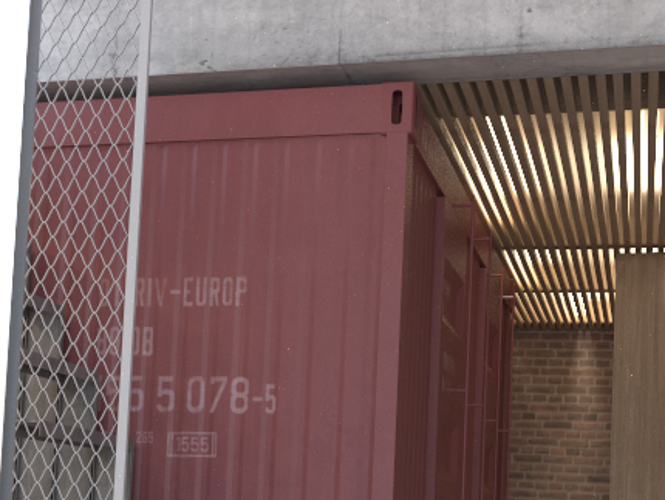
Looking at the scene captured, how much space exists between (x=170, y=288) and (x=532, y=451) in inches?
308

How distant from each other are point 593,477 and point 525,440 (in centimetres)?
72

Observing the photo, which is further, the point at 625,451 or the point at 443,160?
the point at 625,451

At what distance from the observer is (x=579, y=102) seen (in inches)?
261

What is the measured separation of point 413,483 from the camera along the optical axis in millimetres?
6310

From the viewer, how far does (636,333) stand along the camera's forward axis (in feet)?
30.6

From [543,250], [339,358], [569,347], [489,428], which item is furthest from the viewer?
[569,347]

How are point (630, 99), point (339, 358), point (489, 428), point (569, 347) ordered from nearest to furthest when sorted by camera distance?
point (339, 358)
point (630, 99)
point (489, 428)
point (569, 347)

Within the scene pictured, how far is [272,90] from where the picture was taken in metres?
6.12

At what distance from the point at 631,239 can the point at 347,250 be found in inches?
167

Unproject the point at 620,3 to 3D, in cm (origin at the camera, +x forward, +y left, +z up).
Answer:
(576, -114, 97)

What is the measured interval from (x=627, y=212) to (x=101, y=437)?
4206 millimetres

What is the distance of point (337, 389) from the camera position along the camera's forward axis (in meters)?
5.82

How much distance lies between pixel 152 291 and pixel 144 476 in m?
0.83

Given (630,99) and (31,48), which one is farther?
(630,99)

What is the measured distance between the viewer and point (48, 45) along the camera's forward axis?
20.7 feet

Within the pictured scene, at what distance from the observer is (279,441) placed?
582 centimetres

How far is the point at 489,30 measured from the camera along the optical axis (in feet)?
19.2

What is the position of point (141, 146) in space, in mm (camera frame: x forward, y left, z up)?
(5011, 703, 380)

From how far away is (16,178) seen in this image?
194 cm

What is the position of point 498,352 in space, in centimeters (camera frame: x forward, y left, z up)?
(866, -103, -65)

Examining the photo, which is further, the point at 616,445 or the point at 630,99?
the point at 616,445

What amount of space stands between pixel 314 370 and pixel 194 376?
0.55 meters
